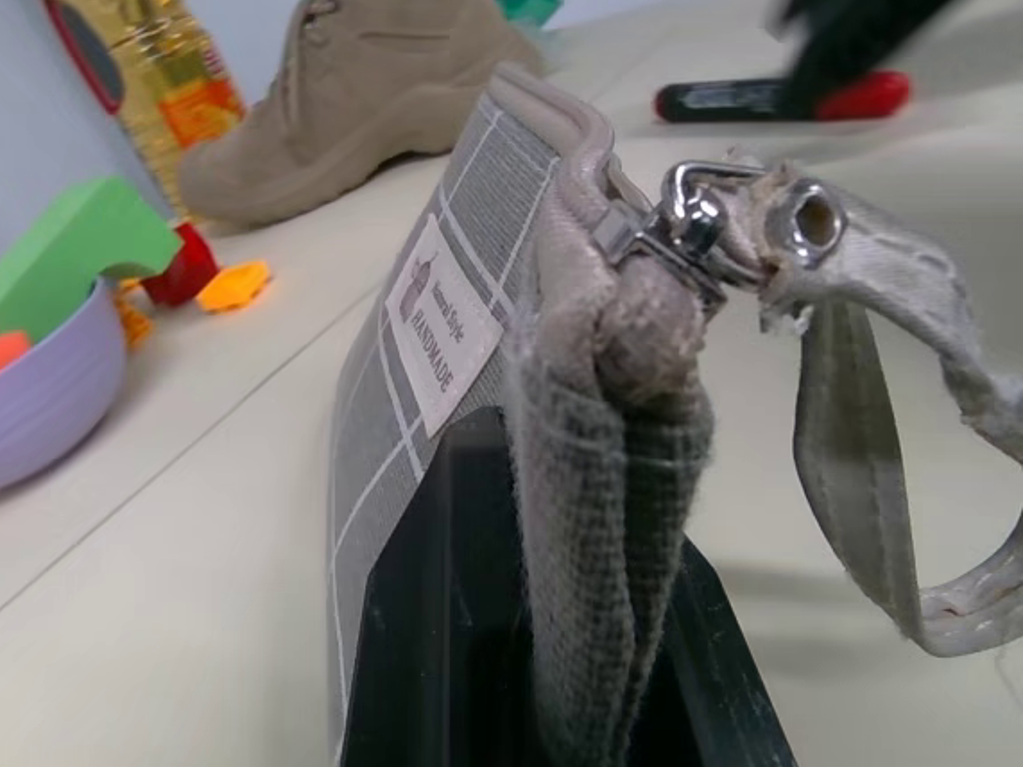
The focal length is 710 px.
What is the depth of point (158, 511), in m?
0.251
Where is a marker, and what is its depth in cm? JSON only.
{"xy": [876, 94], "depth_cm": 28.8}
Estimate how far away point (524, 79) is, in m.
0.149
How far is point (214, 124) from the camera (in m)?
0.555
